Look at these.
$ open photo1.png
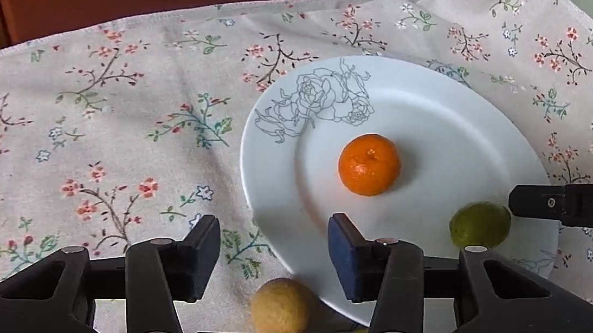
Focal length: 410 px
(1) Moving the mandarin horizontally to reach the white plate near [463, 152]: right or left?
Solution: right
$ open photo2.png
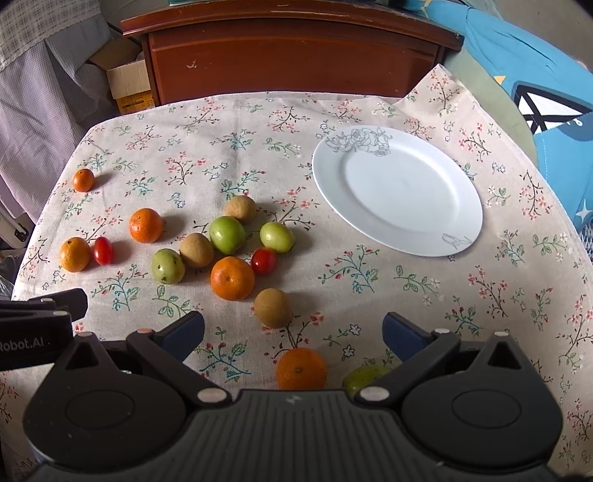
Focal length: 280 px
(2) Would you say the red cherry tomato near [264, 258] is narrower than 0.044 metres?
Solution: yes
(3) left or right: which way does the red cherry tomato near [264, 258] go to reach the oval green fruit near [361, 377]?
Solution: right
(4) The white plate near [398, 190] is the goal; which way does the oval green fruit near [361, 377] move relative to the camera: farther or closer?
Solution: farther
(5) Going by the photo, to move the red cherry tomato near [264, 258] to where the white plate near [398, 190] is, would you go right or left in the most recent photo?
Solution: right
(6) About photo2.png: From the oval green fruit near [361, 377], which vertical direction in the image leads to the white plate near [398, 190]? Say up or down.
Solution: up
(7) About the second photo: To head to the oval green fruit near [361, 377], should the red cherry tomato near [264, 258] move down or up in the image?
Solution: down
